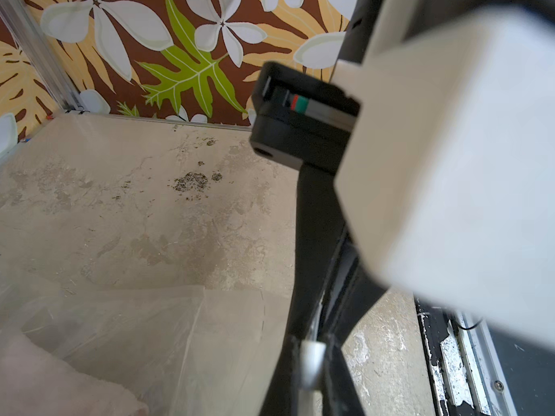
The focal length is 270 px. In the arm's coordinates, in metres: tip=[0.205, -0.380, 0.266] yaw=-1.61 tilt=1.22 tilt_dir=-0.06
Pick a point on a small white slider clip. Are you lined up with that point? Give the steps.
Small white slider clip: at (311, 359)
Going straight down, the gripper lands at: (313, 352)
Error right in the picture ≈ -0.001 m
Error up in the picture ≈ -0.004 m
Picture right, in the arm's axes = (cos(yaw), sin(yaw)) = (cos(-1.61), sin(-1.61)) = (-0.039, -0.999)
Picture up, in the arm's axes = (-sin(yaw), cos(yaw)) = (0.999, -0.039)
Move = error right × picture right + error up × picture up = -0.001 × (-0.039, -0.999) + (-0.004) × (0.999, -0.039) = (-0.004, 0.001) m
New position = tip + move = (0.205, -0.380) + (-0.004, 0.001) = (0.201, -0.379) m
Distance to move = √((-0.004)² + 0.001²) = 0.004 m
Lined up (within 0.02 m)? 0.004 < 0.02, so yes
